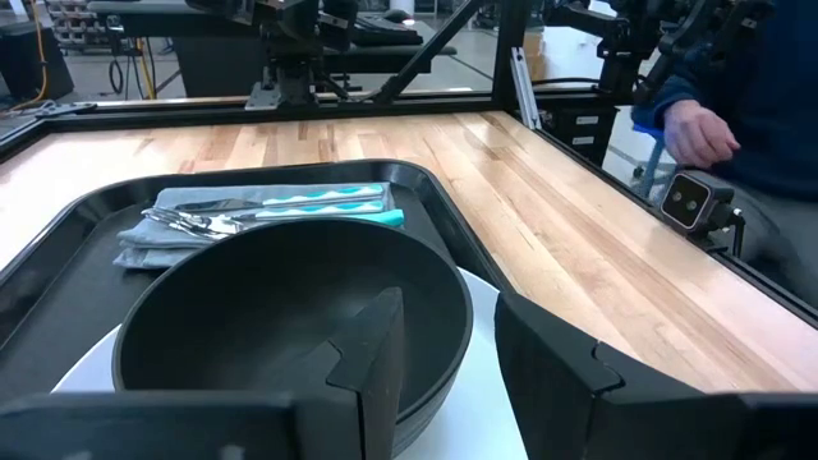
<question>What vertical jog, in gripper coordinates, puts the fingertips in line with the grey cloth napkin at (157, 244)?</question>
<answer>7.1 centimeters down</answer>
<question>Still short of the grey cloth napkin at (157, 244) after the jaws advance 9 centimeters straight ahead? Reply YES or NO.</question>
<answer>YES</answer>
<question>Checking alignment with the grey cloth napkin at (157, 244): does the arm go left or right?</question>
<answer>left</answer>
